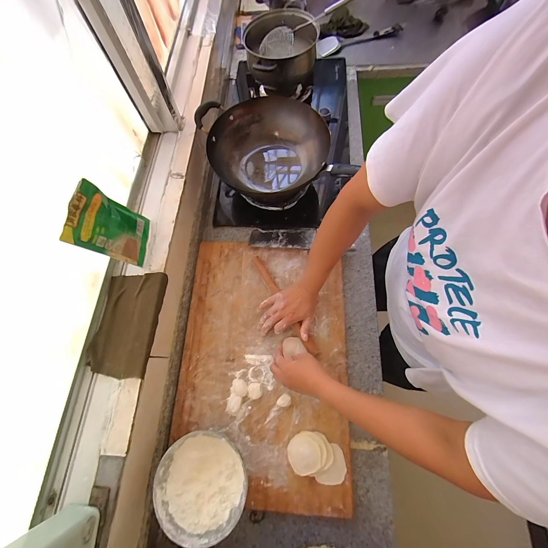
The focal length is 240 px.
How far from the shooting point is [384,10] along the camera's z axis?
38.59 inches

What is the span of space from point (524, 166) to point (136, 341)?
59.1 centimetres

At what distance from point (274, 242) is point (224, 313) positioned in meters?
0.23

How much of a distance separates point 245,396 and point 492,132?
58.0 centimetres

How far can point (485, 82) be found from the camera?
204 millimetres

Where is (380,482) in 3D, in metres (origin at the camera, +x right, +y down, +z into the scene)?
(0.222, 0.434, 0.507)

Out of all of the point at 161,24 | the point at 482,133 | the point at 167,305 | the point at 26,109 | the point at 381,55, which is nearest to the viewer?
the point at 482,133

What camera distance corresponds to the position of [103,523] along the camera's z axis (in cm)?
38.3

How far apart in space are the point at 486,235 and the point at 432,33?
1249 millimetres

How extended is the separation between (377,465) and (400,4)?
1.56 metres

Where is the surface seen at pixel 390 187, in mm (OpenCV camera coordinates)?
(161, -119, 336)

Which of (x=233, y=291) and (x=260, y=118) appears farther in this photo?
(x=260, y=118)

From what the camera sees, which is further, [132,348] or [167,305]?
[167,305]

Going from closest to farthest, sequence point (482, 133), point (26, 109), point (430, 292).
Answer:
point (482, 133), point (430, 292), point (26, 109)

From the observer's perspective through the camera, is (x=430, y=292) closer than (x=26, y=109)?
Yes

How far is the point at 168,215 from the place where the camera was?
0.57m

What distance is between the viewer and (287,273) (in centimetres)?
63.9

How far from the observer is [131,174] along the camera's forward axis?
1.922 feet

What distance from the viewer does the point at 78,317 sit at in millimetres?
488

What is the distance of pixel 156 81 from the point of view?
56.0 centimetres

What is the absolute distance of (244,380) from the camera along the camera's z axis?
1.829 feet

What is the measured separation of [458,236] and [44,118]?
2.242 feet

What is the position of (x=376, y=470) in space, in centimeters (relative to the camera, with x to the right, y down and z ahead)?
(21.7, 41.5, 51.3)
